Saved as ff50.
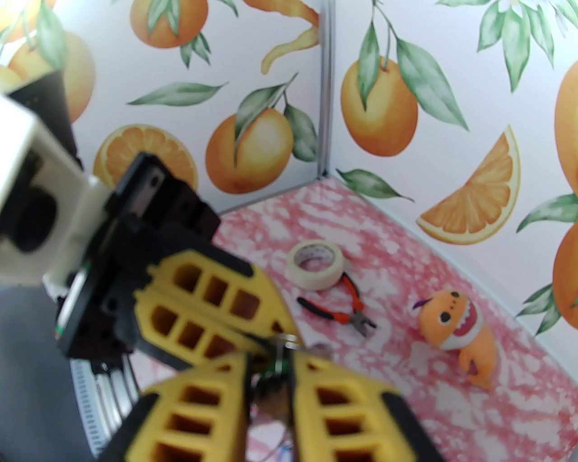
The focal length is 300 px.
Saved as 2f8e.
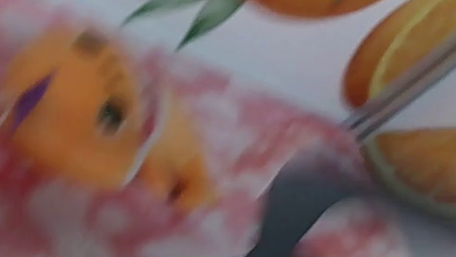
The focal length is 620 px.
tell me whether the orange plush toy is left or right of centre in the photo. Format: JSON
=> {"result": "left"}
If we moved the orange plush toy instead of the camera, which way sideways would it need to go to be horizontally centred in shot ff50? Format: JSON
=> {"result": "left"}
